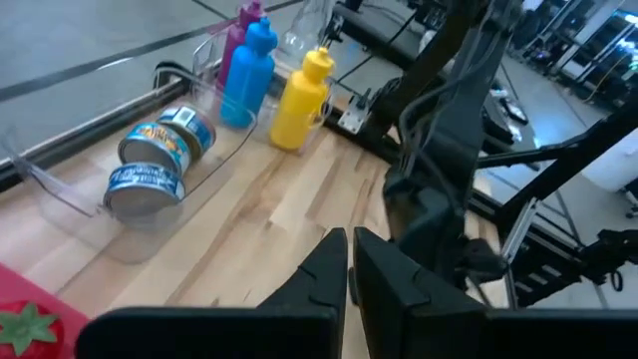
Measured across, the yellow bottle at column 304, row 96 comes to 2.7 inches.
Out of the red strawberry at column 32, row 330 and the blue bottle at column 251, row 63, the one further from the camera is the blue bottle.
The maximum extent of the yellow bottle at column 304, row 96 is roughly 7.6 inches.
